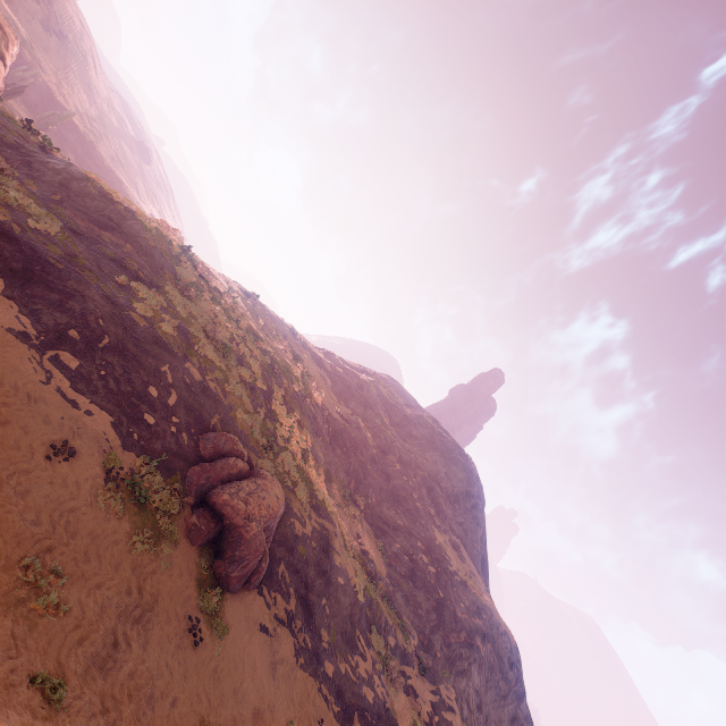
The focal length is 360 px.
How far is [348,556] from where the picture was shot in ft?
67.8

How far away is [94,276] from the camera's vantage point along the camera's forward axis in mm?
14391

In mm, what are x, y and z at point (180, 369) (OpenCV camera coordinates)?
(-7688, 263, 15328)

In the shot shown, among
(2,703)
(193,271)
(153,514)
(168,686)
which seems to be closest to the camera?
(2,703)

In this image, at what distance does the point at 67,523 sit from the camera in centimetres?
860

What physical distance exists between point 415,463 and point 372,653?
77.4 ft

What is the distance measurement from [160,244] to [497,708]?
132 feet

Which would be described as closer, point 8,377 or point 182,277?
point 8,377

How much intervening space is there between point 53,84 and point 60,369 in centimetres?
7360

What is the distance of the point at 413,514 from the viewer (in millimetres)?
33250

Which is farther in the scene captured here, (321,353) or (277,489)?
(321,353)

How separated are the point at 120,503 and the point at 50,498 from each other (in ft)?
6.70

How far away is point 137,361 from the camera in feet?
44.8

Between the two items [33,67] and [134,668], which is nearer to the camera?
[134,668]

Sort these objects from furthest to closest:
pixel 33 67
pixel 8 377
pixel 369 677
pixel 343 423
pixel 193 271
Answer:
pixel 33 67
pixel 343 423
pixel 193 271
pixel 369 677
pixel 8 377

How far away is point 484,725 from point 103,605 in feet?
100

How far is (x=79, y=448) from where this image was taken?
404 inches

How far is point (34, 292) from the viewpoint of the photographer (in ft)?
39.8

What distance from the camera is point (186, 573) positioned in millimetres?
11094

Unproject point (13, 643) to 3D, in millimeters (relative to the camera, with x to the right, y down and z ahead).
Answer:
(-5611, 4502, 5820)

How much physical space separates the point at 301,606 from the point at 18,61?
76.7 meters

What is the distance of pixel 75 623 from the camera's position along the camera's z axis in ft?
23.6

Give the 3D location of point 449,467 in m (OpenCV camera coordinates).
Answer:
(11.28, 13.64, 47.19)
